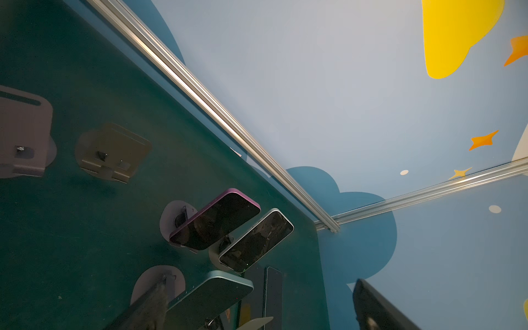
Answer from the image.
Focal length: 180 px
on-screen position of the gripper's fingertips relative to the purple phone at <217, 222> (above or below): below
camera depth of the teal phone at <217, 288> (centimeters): 19.9
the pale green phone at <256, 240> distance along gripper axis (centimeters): 19.9
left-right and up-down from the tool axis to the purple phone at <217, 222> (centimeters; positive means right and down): (-6.2, 8.8)
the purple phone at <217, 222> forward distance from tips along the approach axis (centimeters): 16.6
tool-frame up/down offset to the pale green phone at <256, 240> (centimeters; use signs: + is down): 15.1
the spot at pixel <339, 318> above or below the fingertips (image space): below
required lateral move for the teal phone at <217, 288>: left
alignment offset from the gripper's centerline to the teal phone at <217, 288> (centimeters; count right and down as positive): (-4.4, 9.6)
